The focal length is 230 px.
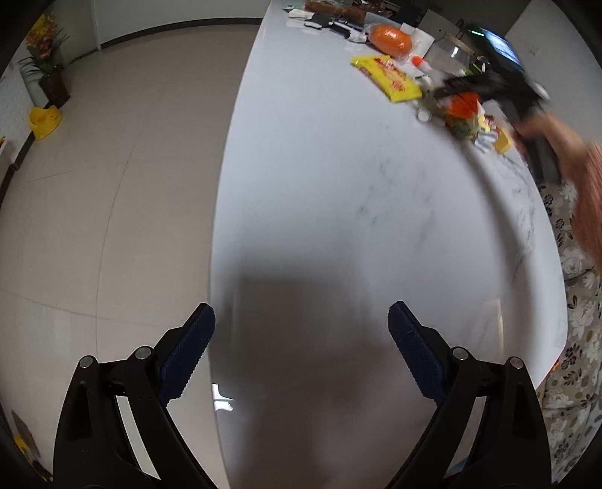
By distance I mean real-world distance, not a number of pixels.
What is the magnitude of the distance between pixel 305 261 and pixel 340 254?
0.029 metres

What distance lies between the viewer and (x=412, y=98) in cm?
29.4

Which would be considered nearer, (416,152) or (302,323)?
(302,323)

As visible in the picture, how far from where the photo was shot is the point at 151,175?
91.0cm

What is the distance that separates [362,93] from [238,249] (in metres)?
0.282

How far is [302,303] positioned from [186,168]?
106.0cm

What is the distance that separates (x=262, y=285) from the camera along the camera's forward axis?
15.6cm

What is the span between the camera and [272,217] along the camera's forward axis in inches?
6.91

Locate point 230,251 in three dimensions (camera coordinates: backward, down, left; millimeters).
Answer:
(-159, 5, 52)

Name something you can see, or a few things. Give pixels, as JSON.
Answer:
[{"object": "floral sofa", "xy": [572, 357]}]

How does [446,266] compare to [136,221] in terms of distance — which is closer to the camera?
[446,266]

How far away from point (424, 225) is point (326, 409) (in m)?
0.189

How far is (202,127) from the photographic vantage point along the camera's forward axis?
1065 millimetres

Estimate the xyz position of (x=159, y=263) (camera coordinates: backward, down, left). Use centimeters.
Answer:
(-79.9, 7.4, 57.5)

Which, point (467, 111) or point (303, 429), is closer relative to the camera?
point (303, 429)

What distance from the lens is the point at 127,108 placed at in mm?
1010

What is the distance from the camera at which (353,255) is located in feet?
0.591

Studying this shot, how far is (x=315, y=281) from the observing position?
16.6 centimetres
